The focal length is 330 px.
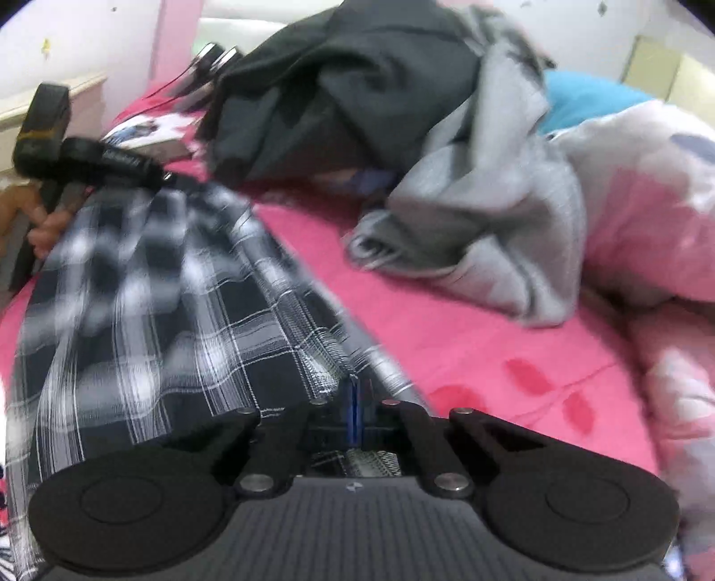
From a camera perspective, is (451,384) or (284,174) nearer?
(451,384)

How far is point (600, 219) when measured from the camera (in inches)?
11.37

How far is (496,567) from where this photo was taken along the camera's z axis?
34 mm

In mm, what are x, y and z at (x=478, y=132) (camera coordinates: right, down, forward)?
(96, -139, 226)

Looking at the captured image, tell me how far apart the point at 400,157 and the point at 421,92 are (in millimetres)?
64

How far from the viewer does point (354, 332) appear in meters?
0.197

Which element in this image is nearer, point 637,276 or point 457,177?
point 457,177

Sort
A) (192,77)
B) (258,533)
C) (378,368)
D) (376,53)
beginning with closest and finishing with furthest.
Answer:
(258,533)
(378,368)
(376,53)
(192,77)

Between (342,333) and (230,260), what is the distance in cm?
9.7

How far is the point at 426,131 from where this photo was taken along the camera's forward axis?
0.873ft

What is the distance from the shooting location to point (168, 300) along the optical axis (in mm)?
187

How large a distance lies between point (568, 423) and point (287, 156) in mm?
352

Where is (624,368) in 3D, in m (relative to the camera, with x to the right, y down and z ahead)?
(0.325, 0.074, 0.307)

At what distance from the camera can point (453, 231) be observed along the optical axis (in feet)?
0.988

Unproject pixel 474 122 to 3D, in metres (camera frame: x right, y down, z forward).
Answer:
(0.097, -0.153, 0.233)

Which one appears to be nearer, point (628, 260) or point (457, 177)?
point (457, 177)

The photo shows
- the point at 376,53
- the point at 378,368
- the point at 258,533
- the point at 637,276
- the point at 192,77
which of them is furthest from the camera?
the point at 192,77

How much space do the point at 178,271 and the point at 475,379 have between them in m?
0.234

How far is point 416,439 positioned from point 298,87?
0.327 metres

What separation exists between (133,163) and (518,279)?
361 millimetres

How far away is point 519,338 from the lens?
29.8 cm

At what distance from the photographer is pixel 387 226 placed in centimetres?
31.4

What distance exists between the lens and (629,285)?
336 mm
